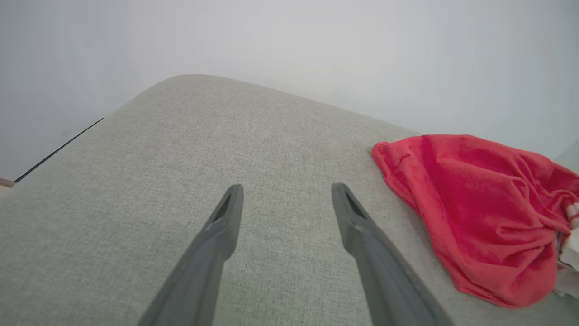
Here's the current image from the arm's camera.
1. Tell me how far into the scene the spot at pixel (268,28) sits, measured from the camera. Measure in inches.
18.7 in
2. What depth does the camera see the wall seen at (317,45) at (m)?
0.485 m
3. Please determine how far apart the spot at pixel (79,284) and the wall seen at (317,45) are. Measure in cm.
51.6 cm
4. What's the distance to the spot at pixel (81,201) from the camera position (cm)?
17.9 cm
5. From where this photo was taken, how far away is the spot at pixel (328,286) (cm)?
16.6 cm
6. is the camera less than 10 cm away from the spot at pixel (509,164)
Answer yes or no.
no
